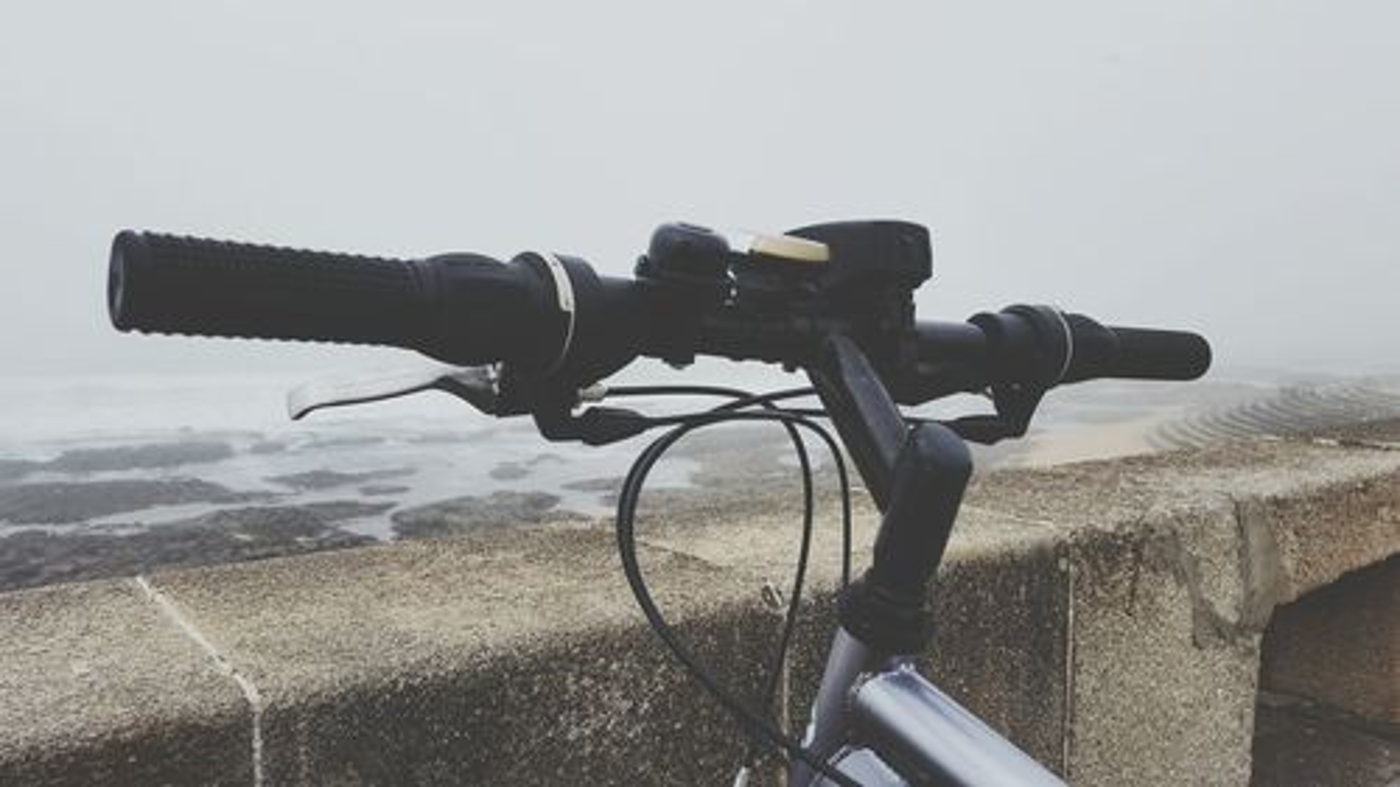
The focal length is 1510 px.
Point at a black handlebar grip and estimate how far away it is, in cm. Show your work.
Location: (326, 298)
Edges: (107, 281), (544, 315)
Apparent size = √((544 - 107)² + (315 - 281)²) = 438 px
Real size ≈ 14.8 cm
Depth = focal length · real size / apparent size = 1510 · 14.8 / 438 = 51.0 cm
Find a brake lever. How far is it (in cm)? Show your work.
Location: (399, 387)
Edges: (287, 396), (499, 379)
Apparent size = √((499 - 287)² + (396 - 379)²) = 213 px
Real size ≈ 8.5 cm
Depth = focal length · real size / apparent size = 1510 · 8.5 / 213 = 60.3 cm
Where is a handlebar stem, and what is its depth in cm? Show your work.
Location: (900, 497)
Edges: (847, 337), (914, 651)
Apparent size = √((914 - 847)² + (651 - 337)²) = 321 px
Real size ≈ 12.5 cm
Depth = focal length · real size / apparent size = 1510 · 12.5 / 321 = 58.8 cm
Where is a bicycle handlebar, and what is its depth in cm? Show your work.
Location: (581, 317)
Edges: (110, 284), (1202, 359)
Apparent size = √((1202 - 110)² + (359 - 284)²) = 1095 px
Real size ≈ 39.7 cm
Depth = focal length · real size / apparent size = 1510 · 39.7 / 1095 = 54.7 cm
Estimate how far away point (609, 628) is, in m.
0.865
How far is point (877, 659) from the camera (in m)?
0.611
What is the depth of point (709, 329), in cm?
60.8
